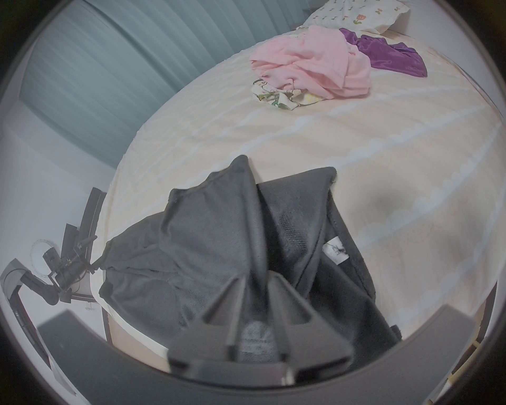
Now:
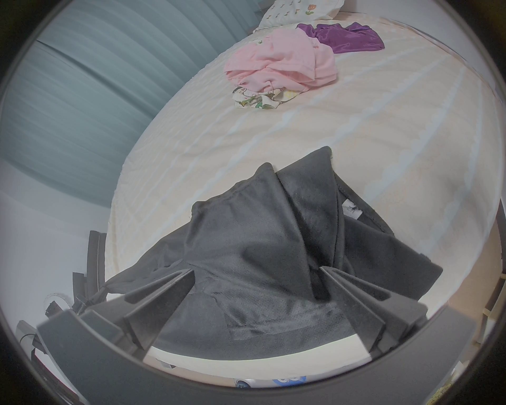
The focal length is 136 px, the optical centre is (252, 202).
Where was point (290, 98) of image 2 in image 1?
[310, 102]
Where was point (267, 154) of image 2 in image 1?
[266, 159]
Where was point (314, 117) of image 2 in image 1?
[329, 129]
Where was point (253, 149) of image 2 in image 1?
[255, 149]
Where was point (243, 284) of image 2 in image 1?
[201, 290]
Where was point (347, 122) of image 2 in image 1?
[366, 145]
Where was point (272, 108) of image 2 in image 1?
[287, 109]
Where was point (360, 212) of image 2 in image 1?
[345, 257]
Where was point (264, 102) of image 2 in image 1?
[280, 100]
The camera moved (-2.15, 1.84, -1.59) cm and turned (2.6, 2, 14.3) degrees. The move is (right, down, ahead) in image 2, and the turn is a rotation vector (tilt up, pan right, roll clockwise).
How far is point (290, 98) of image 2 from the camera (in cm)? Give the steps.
Same point in image 1: (310, 102)
Lens distortion: too large to triangulate
Estimated depth ~ 19.2 cm
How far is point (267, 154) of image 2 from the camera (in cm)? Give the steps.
Same point in image 1: (266, 159)
Lens distortion: small
Without the rotation = (266, 159) rotated by (-2.6, -2, -14.3) degrees = (251, 164)
Shift in x = 251 - 267 = -16 px
Pixels from centre = 251 - 252 = -1 px
Depth = (focal length * move right - pixels from centre * move ahead) / shift = (136 * (-2.15) - (-1) * (-1.59)) / (-16) = (-292.4 - 1.59) / (-16) = -293.99 / (-16) = 18.4 cm
